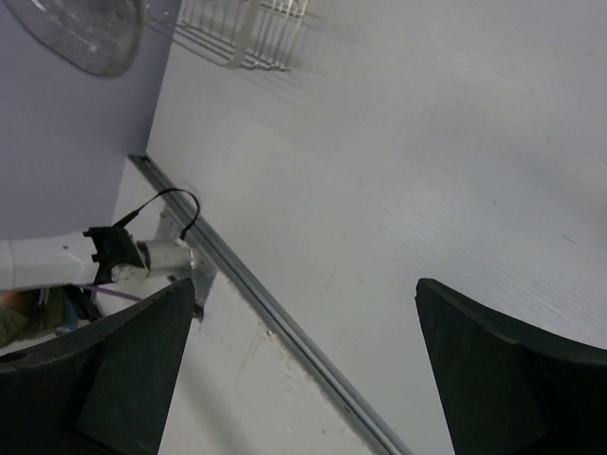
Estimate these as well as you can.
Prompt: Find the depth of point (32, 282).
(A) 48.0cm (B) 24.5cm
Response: A

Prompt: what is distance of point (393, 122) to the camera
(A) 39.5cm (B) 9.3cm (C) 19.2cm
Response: A

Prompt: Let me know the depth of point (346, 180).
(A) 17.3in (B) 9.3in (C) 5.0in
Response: A

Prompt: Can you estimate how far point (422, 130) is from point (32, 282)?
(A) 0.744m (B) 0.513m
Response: B

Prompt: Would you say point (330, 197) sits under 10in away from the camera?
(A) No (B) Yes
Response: A

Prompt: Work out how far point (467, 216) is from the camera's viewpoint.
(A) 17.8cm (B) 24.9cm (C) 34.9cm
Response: C

